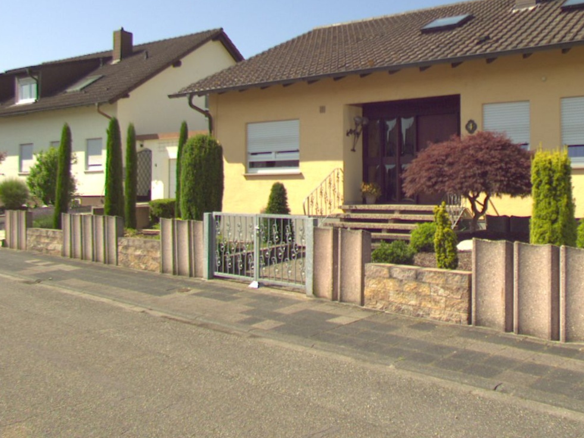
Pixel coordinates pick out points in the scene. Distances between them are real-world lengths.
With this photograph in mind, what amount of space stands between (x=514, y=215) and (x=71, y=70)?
24.9m

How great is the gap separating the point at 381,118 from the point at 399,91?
136 cm

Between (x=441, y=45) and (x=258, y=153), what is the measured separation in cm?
572

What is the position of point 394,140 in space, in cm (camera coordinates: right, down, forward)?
(244, -179, 1378)

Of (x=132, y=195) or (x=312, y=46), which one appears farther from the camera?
(x=132, y=195)

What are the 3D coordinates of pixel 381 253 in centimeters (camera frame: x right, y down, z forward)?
(120, 45, 793)

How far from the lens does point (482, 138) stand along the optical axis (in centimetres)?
932

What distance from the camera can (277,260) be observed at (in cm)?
1067

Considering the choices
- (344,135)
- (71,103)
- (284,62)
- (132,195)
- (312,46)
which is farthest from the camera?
(71,103)

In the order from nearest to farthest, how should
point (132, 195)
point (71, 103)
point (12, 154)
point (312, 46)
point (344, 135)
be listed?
point (344, 135)
point (312, 46)
point (132, 195)
point (71, 103)
point (12, 154)

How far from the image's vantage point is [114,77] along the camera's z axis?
86.7 feet

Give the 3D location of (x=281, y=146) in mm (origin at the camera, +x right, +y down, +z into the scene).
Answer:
(-228, -1794, 15053)

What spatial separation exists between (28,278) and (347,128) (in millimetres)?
7301

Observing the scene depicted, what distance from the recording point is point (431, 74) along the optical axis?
40.1 ft

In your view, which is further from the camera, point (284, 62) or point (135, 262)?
point (284, 62)

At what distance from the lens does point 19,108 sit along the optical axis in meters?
27.4

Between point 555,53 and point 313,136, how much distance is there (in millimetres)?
5778

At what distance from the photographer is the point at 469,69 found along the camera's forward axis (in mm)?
11696

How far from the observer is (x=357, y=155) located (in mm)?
14292

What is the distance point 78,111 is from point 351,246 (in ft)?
70.7

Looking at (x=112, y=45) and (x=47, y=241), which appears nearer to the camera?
(x=47, y=241)

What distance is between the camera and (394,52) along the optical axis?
485 inches

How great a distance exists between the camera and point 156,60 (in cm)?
2621
